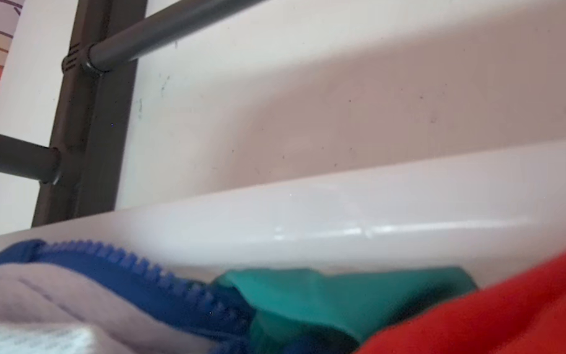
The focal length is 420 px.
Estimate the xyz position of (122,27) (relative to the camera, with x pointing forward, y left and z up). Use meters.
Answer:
(0.344, 0.125, 0.112)

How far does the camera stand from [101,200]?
0.315 metres

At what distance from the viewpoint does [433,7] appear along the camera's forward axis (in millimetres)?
184

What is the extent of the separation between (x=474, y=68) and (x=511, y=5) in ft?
0.093

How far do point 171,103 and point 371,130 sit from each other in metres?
0.165

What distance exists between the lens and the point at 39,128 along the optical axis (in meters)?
0.434

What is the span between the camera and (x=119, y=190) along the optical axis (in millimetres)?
321

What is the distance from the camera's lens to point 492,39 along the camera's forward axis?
16.4 centimetres

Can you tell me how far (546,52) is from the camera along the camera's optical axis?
0.150 m

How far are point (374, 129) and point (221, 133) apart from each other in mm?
105

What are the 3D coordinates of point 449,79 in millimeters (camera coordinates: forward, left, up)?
(173, -73, 40)

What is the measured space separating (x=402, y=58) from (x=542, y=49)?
0.060 metres

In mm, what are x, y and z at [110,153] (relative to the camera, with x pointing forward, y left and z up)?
(325, 125, 17)

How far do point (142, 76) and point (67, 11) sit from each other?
0.189 metres

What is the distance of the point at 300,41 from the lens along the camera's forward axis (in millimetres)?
233

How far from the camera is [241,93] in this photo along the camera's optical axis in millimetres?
256

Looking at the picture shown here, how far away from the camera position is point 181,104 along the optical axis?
294 millimetres
